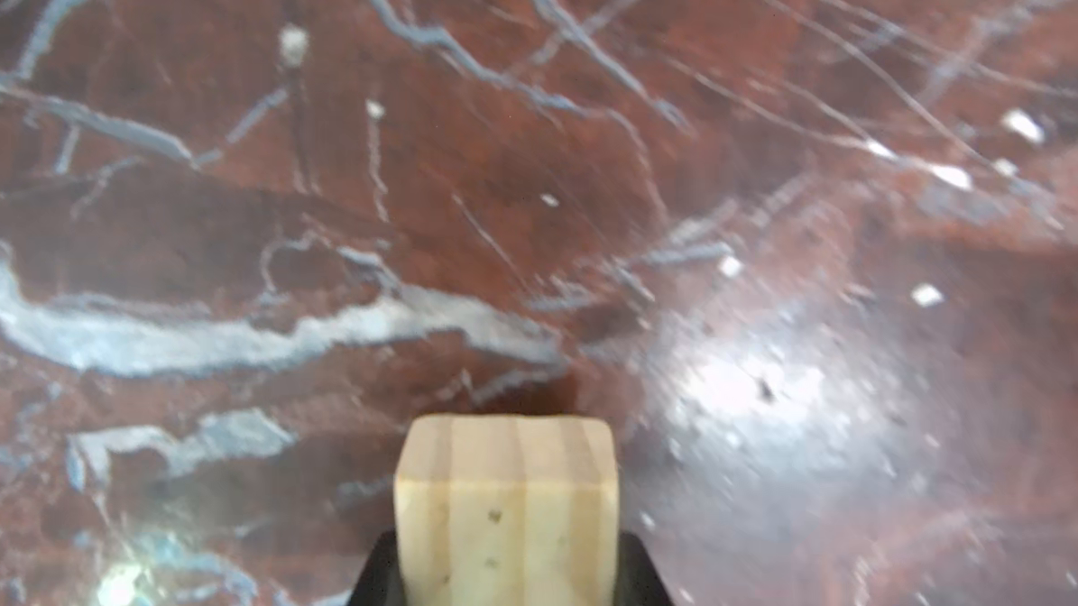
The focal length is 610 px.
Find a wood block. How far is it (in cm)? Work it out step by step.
Location: (504, 486)
Edges: (406, 592), (613, 592)
Apparent span = 613 − 406 = 207 px
Physical span ≈ 2.8 cm
Distance = focal length × physical span ÷ apparent span = 610 × 2.8 ÷ 207 = 8.3 cm
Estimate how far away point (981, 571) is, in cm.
10.7
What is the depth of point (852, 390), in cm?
9.7
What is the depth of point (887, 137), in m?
0.086
